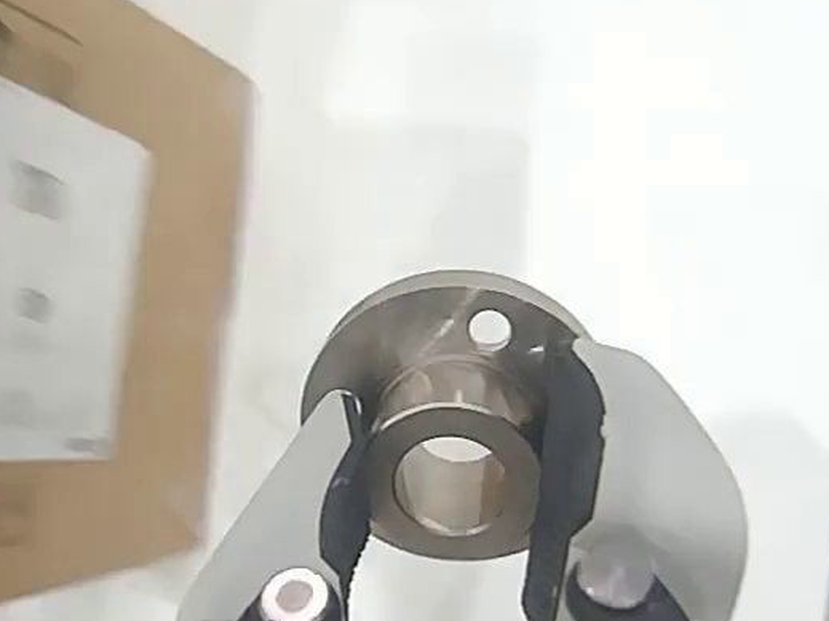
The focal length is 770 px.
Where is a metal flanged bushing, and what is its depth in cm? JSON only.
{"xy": [446, 355], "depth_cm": 13.2}
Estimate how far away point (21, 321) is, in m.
0.268
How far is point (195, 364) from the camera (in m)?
0.356
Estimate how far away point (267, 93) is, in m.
0.369
